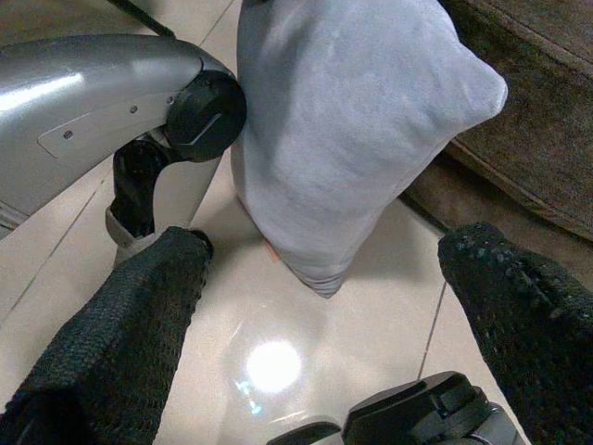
Report the depth value at pixel [19, 313]. Round it.
approx. 0.57 metres
Tell me the distance between the camera and pixel [139, 325]. Round it.
approx. 0.07 metres
From where this photo was taken, how far away is pixel [348, 184]? Round it.
approx. 0.30 metres
Between pixel [214, 152] and pixel [154, 369], what's closest to the camera?
pixel [154, 369]
In this picture, how far from the camera is pixel [297, 409]? Round it.
approx. 0.50 metres
How far are pixel [19, 313] and pixel [348, 184] from each other? Round it.
approx. 0.57 metres
Estimate the distance between the camera and pixel [470, 76]. Round it.
approx. 0.19 metres
